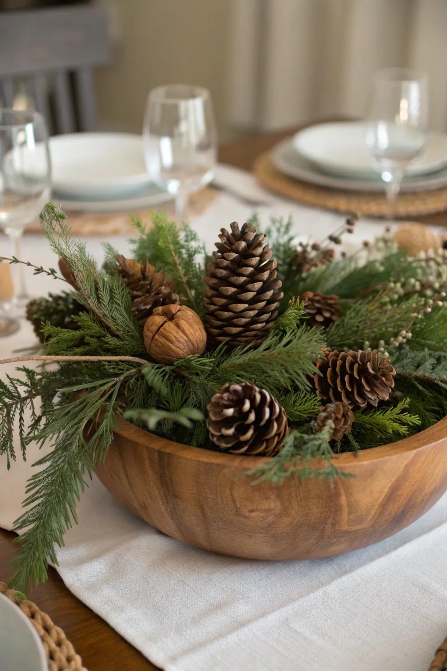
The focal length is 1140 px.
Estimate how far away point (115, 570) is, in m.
1.121
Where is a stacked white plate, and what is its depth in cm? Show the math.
Location: (102, 173)
Endpoints: (51, 158), (170, 196)
Size in the image = sqrt((170 - 51)**2 + (196 - 158)**2) = 125 px
True size ~ 20.5 cm
Depth = focal length * true size / size in the image = 1140 * 20.5 / 125 = 187.0 cm
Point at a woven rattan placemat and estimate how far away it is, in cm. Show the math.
Location: (124, 217)
Endpoints: (27, 232), (214, 198)
Size in the image = sqrt((214 - 27)**2 + (232 - 198)**2) = 190 px
True size ~ 28.7 cm
Depth = focal length * true size / size in the image = 1140 * 28.7 / 190 = 172.2 cm
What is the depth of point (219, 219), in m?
1.758
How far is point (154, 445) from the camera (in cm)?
107.0
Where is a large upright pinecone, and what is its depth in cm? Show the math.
Location: (242, 288)
Endpoints: (236, 345), (245, 223)
Size in the image = sqrt((245 - 236)**2 + (345 - 223)**2) = 122 px
True size ~ 12.2 cm
Depth = focal length * true size / size in the image = 1140 * 12.2 / 122 = 114.0 cm
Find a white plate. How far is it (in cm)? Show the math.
Location: (113, 203)
Endpoints: (56, 203), (172, 196)
Size in the image = sqrt((172 - 56)**2 + (203 - 196)**2) = 116 px
True size ~ 18.0 cm
Depth = focal length * true size / size in the image = 1140 * 18.0 / 116 = 176.9 cm
